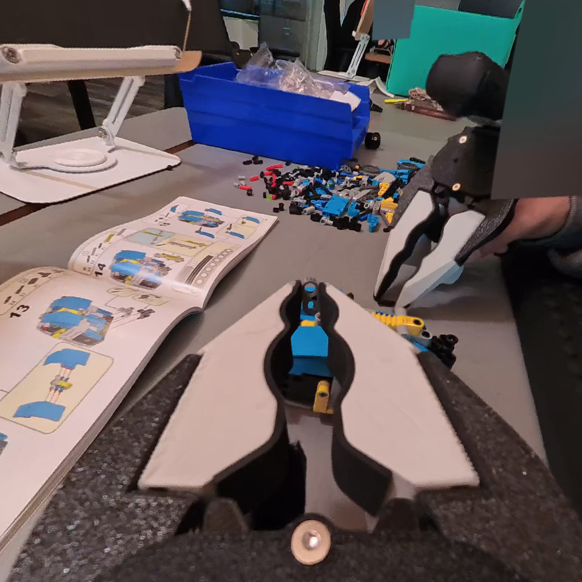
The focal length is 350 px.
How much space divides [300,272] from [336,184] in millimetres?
255

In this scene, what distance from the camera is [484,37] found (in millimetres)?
1170

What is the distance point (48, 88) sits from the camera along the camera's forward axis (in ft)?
11.898

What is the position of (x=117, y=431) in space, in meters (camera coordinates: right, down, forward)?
(-0.036, 0.030, 0.074)

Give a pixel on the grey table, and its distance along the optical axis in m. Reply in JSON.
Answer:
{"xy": [331, 259], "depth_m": 0.370}

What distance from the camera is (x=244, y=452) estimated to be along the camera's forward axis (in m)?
0.067

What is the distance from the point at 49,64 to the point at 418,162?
56.3 centimetres

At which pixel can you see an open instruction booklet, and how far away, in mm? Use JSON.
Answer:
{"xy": [82, 330], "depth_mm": 239}

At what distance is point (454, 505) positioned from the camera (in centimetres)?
5.5

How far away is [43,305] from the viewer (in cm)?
25.2

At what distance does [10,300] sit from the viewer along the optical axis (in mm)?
255

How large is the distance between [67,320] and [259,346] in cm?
20.4

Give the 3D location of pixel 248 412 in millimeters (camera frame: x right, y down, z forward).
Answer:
(-9, 28, 76)

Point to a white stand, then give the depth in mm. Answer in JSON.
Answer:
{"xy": [60, 156], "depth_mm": 502}

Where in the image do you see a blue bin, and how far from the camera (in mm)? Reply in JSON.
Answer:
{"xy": [274, 121], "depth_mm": 571}

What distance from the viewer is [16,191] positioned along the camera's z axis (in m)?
0.424

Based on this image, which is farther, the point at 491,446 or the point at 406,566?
the point at 491,446

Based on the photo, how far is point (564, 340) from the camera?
258mm

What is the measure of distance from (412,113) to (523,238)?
3.182ft
